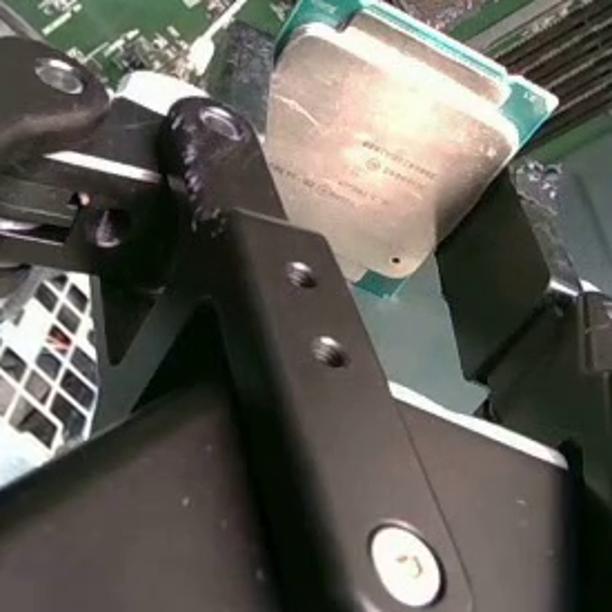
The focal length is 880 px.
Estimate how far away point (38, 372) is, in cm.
32.6
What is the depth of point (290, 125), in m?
0.142
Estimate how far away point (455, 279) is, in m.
0.149
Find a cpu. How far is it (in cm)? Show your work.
Position in the image: (386, 145)
Edges: (270, 85), (475, 199)
Apparent span = sqrt((475 - 270)**2 + (199 - 85)**2) = 235 px
Real span ~ 3.9 cm
Distance from the camera = focal length * real span / apparent span = 880 * 3.9 / 235 = 14.6 cm
